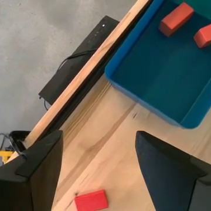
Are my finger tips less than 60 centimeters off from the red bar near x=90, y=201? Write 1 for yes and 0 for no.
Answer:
1
